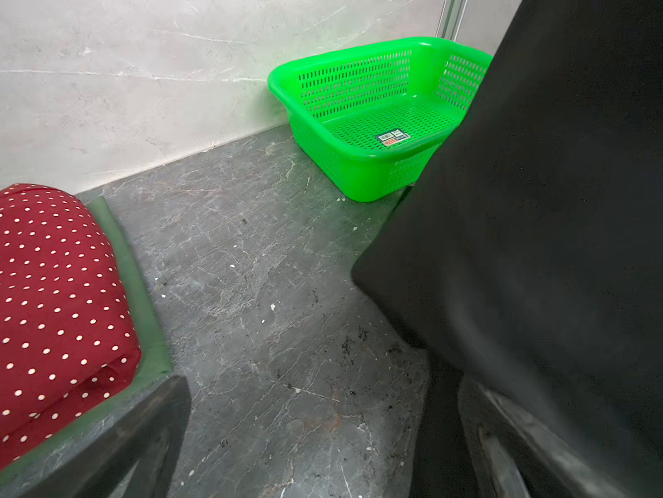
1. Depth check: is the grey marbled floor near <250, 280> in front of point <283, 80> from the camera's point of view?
Yes
